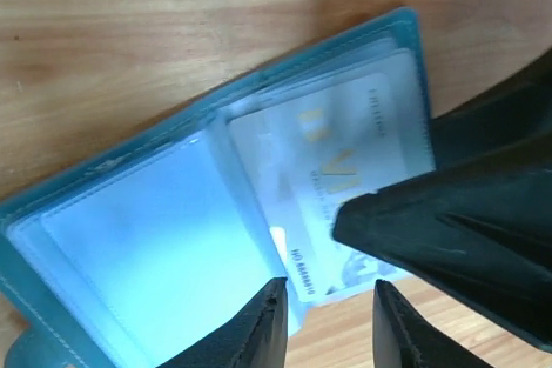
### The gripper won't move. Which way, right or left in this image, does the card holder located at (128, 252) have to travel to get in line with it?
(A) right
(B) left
(A) right

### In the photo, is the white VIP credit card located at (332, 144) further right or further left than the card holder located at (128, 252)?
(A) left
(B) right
(B) right

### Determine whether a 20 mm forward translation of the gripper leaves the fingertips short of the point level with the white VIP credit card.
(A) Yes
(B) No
(A) Yes

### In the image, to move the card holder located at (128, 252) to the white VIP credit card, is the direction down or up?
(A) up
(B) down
(A) up

